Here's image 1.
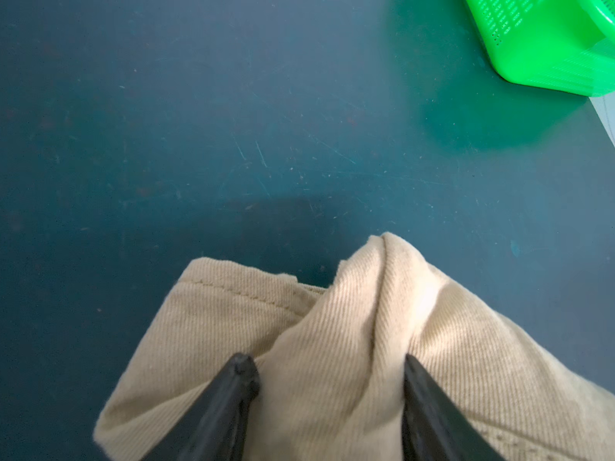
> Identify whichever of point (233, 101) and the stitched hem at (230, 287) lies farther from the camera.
Point (233, 101).
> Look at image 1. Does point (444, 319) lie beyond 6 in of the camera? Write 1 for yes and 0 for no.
0
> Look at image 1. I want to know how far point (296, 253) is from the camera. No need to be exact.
Around 6 in.
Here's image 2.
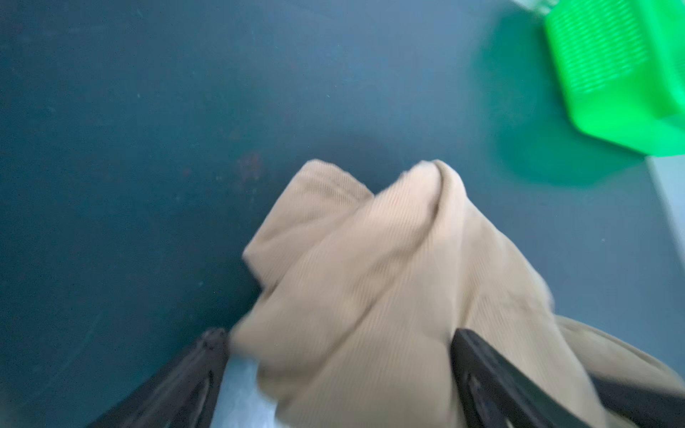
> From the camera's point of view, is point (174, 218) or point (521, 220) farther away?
Point (521, 220).
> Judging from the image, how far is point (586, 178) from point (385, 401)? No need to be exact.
Around 16 in.
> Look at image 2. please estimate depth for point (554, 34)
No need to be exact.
Around 13 in.
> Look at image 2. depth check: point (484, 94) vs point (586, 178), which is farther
Point (586, 178).
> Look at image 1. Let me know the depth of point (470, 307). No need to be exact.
Around 4 in.
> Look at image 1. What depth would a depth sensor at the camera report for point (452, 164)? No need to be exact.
Around 8 in.
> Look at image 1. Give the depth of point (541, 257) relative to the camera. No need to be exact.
Around 9 in.
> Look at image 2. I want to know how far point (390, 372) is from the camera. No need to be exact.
Around 3 in.
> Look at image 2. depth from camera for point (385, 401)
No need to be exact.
Around 3 in.
